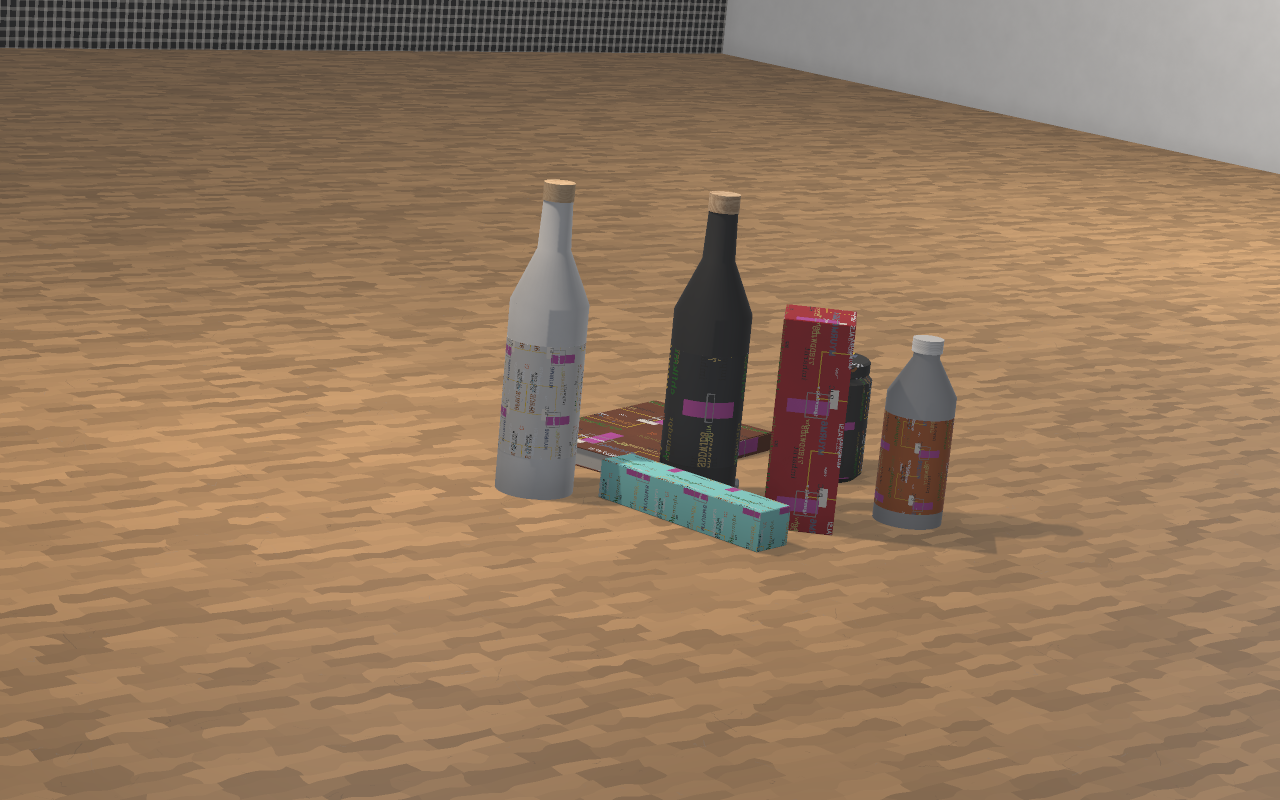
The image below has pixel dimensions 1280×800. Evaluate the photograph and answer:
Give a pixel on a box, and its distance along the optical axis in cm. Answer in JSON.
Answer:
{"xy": [810, 414], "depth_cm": 237.8}

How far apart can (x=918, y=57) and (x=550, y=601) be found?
4129 mm

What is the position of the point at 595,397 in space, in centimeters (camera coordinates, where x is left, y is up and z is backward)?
(5.0, 0.3, -284.9)

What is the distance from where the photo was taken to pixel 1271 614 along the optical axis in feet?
7.510

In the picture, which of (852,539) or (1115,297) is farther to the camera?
(1115,297)

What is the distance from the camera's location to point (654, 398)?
9.416 feet

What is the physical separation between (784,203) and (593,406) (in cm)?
157.1

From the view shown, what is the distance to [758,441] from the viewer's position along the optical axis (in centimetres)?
267.1

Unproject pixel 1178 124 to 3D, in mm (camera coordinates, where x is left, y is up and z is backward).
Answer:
(-1163, 595, -5489)

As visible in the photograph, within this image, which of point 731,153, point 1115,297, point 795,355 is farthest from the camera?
point 731,153

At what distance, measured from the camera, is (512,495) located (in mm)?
2433

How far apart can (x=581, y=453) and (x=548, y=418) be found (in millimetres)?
154

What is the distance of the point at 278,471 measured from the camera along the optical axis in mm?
2442

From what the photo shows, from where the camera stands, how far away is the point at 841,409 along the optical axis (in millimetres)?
2374

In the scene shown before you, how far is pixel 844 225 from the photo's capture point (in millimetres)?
4149

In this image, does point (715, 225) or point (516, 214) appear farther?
point (516, 214)

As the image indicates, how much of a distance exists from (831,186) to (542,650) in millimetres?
2633

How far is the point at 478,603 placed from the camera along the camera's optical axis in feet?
6.935
